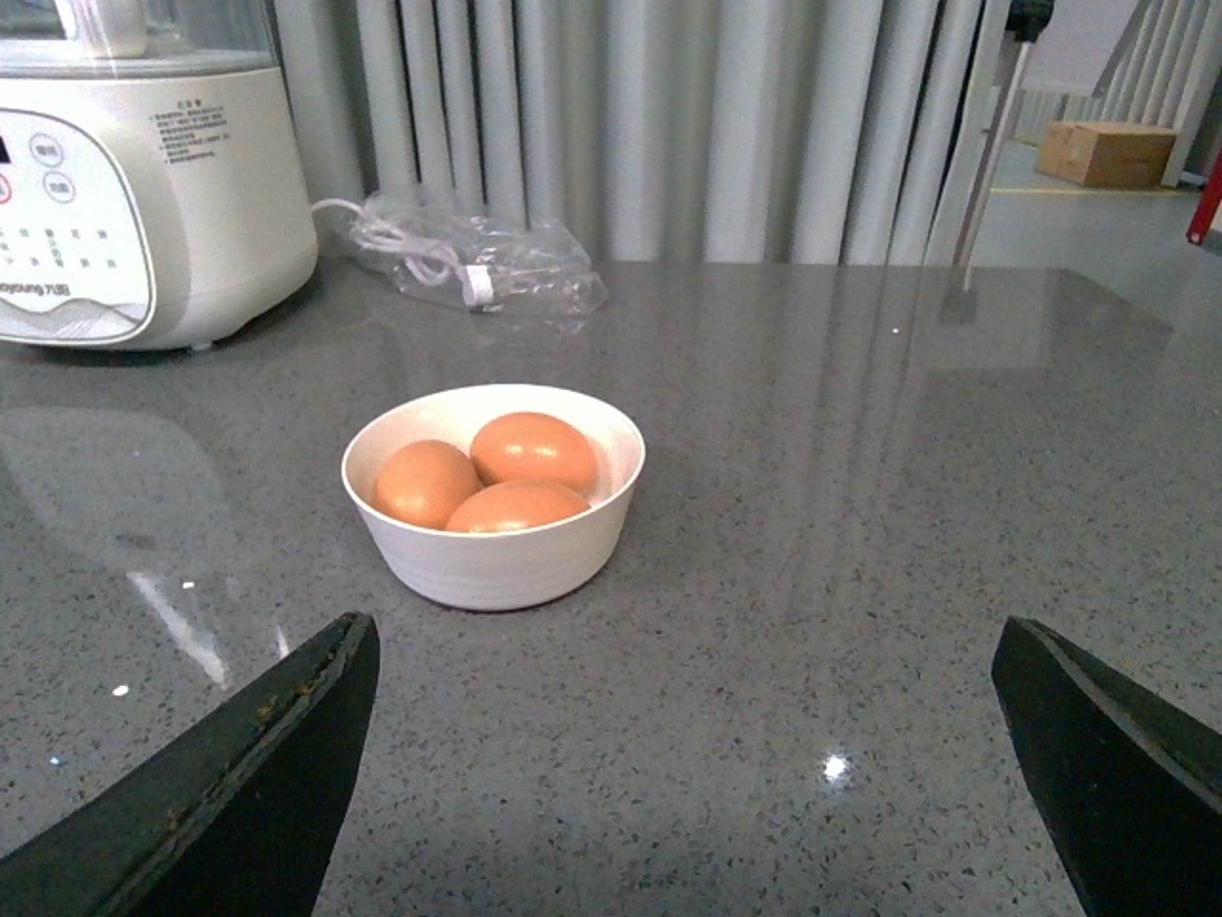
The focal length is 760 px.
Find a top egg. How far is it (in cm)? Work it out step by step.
Location: (527, 444)
Opposite edges: (472, 444), (594, 456)
Size in the image = √((594 − 472)² + (456 − 444)²) = 123 px
True size ≈ 5.4 cm
Depth = focal length × true size ÷ size in the image = 760 × 5.4 ÷ 123 = 33.4 cm
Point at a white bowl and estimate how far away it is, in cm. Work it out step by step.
Location: (524, 568)
Opposite edges: (352, 497), (631, 497)
Size in the image = 631 − 352 = 279 px
True size ≈ 10.7 cm
Depth = focal length × true size ÷ size in the image = 760 × 10.7 ÷ 279 = 29.1 cm
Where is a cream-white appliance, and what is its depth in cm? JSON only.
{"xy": [159, 224], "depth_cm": 43.9}
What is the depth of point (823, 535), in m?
0.337
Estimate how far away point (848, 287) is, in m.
0.644
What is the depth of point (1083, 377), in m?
0.492
